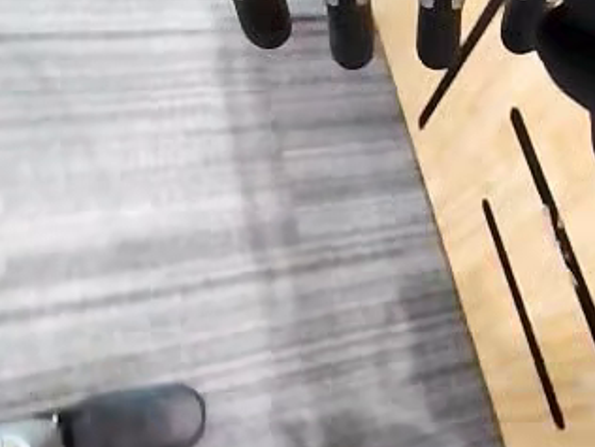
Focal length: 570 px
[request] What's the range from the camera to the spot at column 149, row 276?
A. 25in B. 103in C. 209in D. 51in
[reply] A. 25in
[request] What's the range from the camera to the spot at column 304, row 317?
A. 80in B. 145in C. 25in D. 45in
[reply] C. 25in
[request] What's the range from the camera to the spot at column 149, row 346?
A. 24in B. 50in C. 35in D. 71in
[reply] A. 24in
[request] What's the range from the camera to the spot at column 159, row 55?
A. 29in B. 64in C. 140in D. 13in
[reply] A. 29in
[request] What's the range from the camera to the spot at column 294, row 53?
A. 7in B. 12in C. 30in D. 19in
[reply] C. 30in
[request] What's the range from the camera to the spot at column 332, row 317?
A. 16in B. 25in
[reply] B. 25in
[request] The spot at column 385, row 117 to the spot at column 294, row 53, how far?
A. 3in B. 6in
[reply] B. 6in
